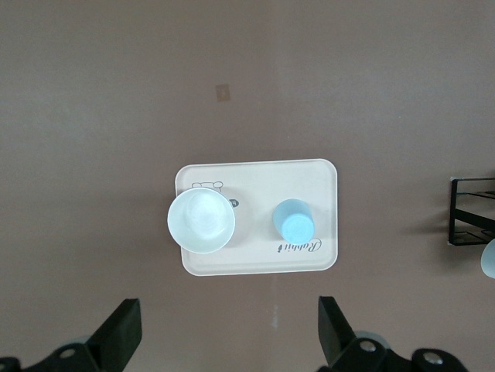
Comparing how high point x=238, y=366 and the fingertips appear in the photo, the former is lower.
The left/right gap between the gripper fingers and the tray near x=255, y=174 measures 2.0 centimeters to the right.
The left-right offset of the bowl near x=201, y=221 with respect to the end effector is 8.2 centimeters to the left.
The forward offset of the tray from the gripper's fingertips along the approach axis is 41.2 centimeters.
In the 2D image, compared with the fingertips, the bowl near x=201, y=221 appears higher.
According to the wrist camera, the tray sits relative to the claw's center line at 5.4 centimeters up.
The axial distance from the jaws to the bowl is 40.3 centimeters.
